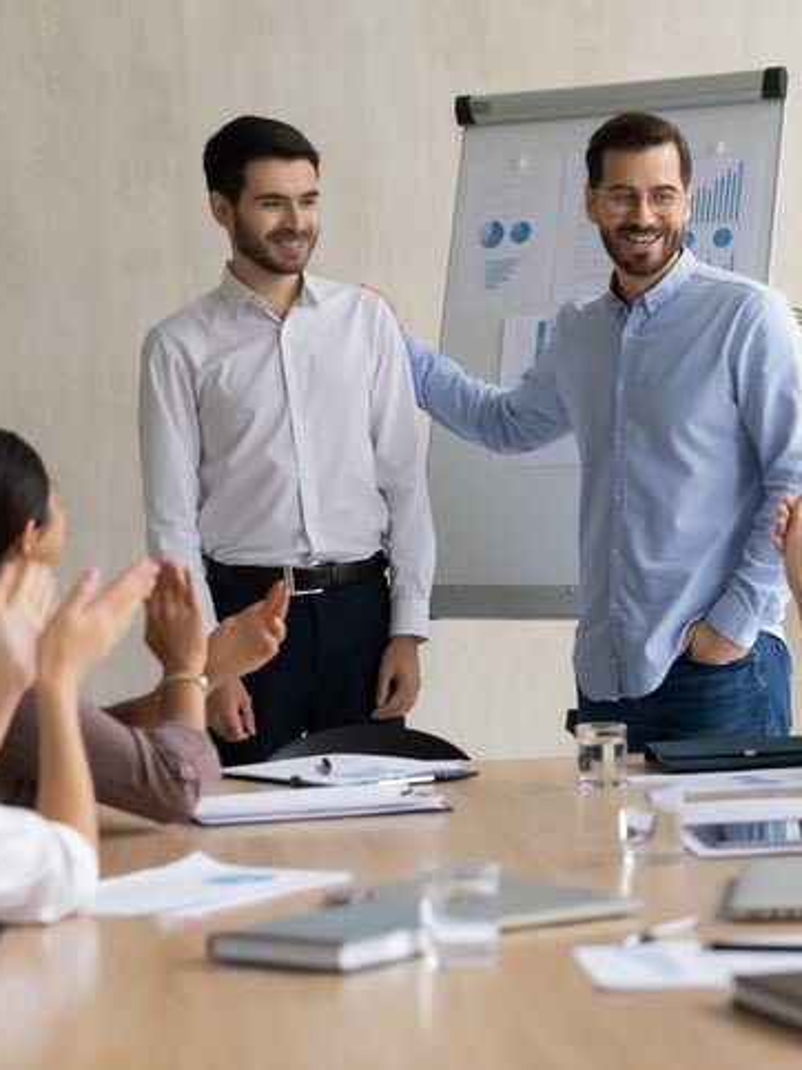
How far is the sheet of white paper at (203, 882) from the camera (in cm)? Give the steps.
Edges: (87, 913), (350, 875)
Real size ~ 30.2 cm
Size in the image = sqrt((350 - 87)**2 + (913 - 875)**2) = 266 px
Focal length ~ 2050 px
Depth = focal length * real size / size in the image = 2050 * 30.2 / 266 = 232.7 cm
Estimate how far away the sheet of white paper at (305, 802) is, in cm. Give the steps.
Edges: (194, 810), (444, 797)
Real size ~ 35.9 cm
Size in the image = sqrt((444 - 194)**2 + (810 - 797)**2) = 250 px
Depth = focal length * real size / size in the image = 2050 * 35.9 / 250 = 294.4 cm
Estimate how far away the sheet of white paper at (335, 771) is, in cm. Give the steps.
Edges: (222, 770), (477, 771)
Real size ~ 41.5 cm
Size in the image = sqrt((477 - 222)**2 + (771 - 770)**2) = 255 px
Depth = focal length * real size / size in the image = 2050 * 41.5 / 255 = 333.6 cm
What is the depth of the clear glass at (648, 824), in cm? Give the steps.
Edges: (653, 787), (653, 864)
Real size ~ 9.1 cm
Size in the image = 864 - 787 = 77 px
Depth = focal length * real size / size in the image = 2050 * 9.1 / 77 = 242.3 cm
